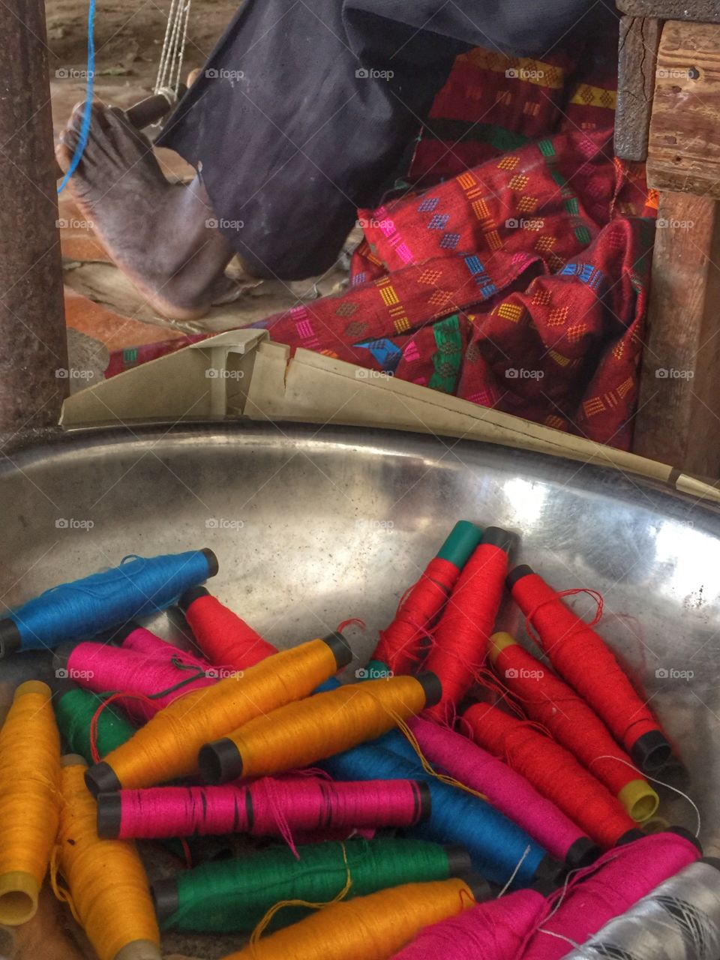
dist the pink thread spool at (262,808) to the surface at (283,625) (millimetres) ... 180
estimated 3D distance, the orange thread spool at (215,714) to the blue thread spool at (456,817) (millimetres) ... 121
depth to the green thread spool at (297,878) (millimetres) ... 752
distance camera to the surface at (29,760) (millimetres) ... 781
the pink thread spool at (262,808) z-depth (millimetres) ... 771
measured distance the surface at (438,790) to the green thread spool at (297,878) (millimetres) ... 88
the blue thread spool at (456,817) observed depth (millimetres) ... 796
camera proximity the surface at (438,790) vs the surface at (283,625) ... surface at (438,790)
